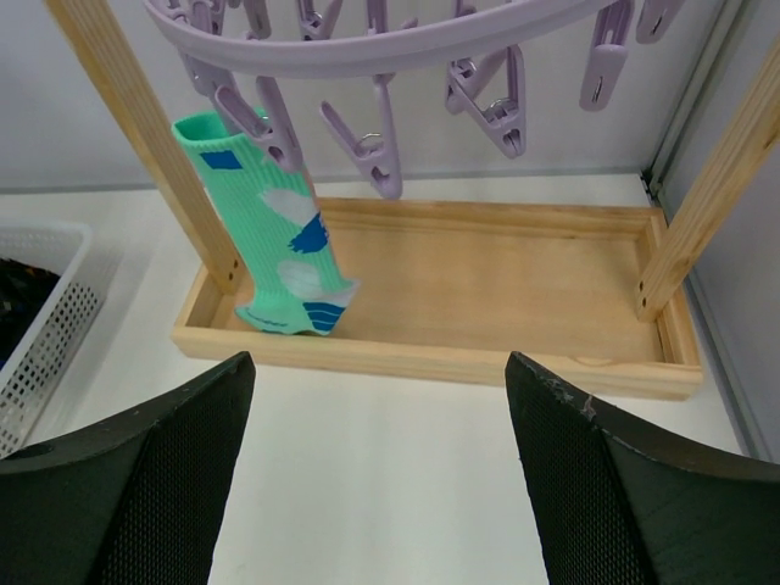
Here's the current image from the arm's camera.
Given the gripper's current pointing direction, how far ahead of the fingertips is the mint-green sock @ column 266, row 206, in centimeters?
17.8 centimeters
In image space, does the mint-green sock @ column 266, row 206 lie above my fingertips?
yes
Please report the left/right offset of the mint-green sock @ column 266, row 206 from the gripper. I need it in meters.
0.081 meters to the left
